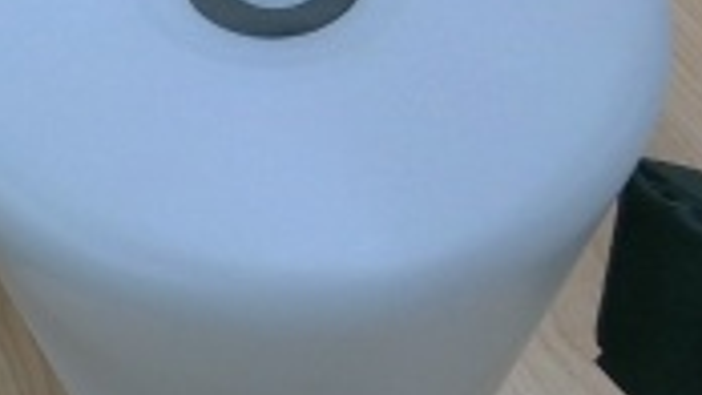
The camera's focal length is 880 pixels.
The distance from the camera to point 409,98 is 7.2 centimeters.
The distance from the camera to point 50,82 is 6.8 centimeters.
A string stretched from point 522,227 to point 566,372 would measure 13.8 centimeters.
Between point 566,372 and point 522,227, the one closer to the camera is point 522,227.
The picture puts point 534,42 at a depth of 7.6 centimeters.
